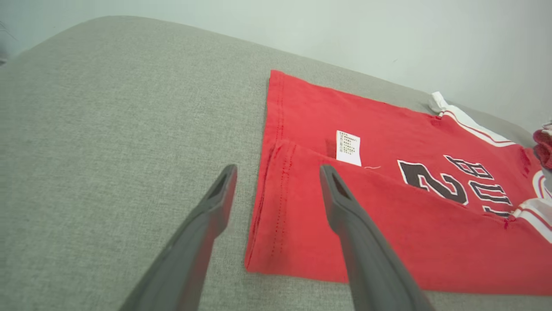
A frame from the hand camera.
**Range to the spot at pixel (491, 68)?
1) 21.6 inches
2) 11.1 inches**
1) 21.6 inches

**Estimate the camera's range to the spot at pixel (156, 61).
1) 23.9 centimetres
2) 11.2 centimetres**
1) 23.9 centimetres

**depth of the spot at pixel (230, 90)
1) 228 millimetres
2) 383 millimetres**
1) 228 millimetres

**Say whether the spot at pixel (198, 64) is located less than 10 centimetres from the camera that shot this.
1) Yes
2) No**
2) No

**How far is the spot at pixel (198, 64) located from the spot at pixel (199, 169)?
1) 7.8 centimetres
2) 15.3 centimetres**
2) 15.3 centimetres

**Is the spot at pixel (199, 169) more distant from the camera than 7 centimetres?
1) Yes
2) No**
1) Yes

